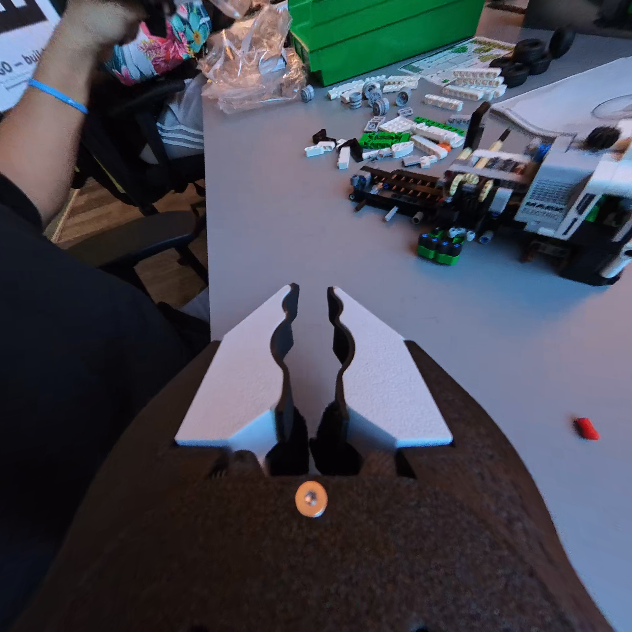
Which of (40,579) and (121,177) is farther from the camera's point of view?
(121,177)

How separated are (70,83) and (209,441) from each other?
0.571 m

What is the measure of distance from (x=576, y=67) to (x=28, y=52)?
77.7cm

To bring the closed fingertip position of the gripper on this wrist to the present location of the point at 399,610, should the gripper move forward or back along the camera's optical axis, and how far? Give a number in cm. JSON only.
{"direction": "back", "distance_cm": 11.5}

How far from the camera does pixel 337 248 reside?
241 mm

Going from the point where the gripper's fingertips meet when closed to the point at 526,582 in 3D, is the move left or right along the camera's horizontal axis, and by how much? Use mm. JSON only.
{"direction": "right", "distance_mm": 33}

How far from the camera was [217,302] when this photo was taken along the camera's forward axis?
0.234 meters

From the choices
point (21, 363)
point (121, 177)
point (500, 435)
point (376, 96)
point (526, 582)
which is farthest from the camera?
point (121, 177)

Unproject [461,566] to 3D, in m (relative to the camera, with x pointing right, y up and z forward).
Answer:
(0.023, -0.039, 0.042)

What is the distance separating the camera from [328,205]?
0.908ft

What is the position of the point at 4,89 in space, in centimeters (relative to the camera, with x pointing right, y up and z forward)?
(-45.8, 33.3, 39.0)

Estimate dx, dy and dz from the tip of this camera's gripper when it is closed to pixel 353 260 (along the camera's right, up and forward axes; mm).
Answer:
(33, 32, 76)

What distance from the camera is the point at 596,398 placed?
0.141 meters

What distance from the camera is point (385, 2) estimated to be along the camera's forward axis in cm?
38.4

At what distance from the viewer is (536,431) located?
13.9cm

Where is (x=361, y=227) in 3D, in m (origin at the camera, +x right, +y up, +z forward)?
(0.043, 0.083, 0.249)

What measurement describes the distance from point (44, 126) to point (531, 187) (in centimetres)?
57.7

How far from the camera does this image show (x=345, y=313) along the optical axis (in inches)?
4.29

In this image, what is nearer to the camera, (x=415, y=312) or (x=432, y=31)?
(x=415, y=312)

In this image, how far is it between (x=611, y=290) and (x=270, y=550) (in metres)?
0.241

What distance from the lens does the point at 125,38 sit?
1.271 ft

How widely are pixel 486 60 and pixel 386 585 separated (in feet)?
1.933

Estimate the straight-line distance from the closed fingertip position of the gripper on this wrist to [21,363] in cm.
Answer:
19.0

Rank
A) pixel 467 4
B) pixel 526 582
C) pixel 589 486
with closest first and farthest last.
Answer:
pixel 526 582
pixel 589 486
pixel 467 4

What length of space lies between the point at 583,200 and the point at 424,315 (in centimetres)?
10.3

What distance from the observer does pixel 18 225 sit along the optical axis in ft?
0.729

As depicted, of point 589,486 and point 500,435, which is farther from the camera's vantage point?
point 589,486
